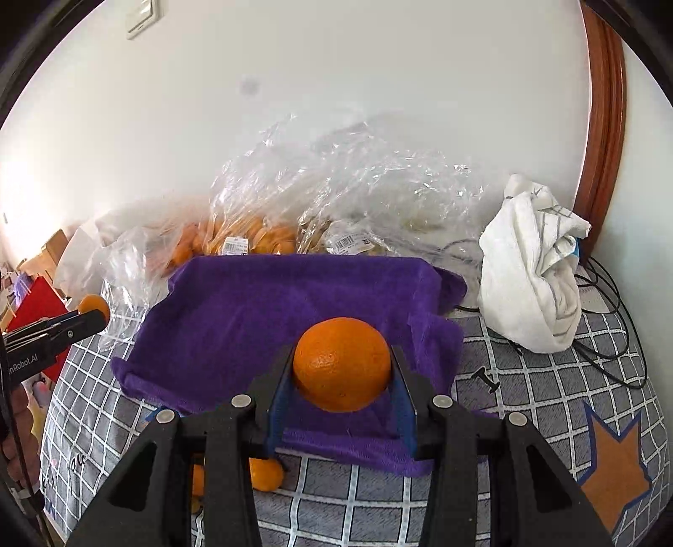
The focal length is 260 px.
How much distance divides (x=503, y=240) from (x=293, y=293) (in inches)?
10.07

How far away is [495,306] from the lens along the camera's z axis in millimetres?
231

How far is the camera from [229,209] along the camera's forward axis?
38.1 centimetres

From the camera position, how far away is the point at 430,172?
28.3 centimetres

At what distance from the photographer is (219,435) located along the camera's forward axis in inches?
2.31

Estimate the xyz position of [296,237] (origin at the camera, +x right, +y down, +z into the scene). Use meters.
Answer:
(-0.067, -0.073, 0.376)

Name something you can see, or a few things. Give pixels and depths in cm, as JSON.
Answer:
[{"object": "crumpled white cloth", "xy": [530, 278], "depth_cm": 20.2}, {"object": "purple towel", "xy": [253, 320], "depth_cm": 29.2}]

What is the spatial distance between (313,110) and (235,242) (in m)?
0.23

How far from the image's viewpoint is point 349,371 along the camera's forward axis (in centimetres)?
9.3

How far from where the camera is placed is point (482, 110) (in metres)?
0.28

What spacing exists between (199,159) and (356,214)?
0.31 m

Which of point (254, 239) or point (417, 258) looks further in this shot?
point (254, 239)

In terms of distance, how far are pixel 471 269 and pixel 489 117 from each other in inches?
9.75

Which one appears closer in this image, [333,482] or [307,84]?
[333,482]

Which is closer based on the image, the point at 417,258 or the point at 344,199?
the point at 417,258

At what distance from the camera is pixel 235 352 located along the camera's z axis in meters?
0.26

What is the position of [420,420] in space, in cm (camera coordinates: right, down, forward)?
(2.4, 4.1, 6.9)

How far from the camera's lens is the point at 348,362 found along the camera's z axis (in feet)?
0.31
